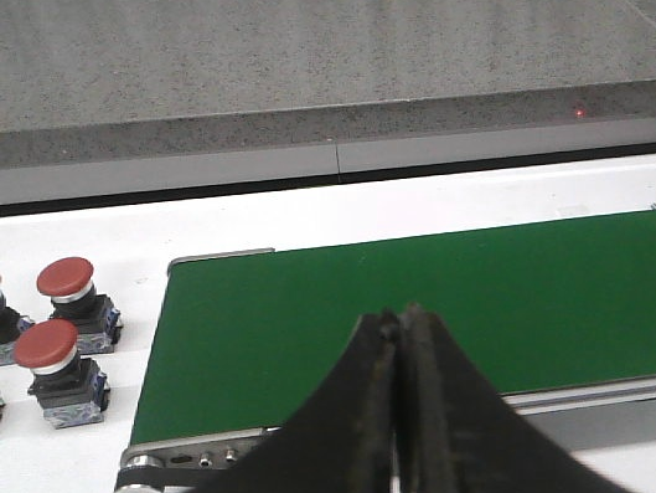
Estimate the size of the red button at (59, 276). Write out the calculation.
Real size ~ 3.7 cm
Opposite edges: (39, 276), (91, 276)
Size in the image = 91 - 39 = 52 px
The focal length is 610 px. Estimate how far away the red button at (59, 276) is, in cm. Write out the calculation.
Depth = focal length * real size / size in the image = 610 * 3.7 / 52 = 43.4 cm
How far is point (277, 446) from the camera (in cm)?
6.7
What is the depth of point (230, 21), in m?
0.757
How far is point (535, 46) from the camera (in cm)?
67.5
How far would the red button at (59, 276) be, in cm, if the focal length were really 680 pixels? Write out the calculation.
Depth = focal length * real size / size in the image = 680 * 3.7 / 52 = 48.4 cm
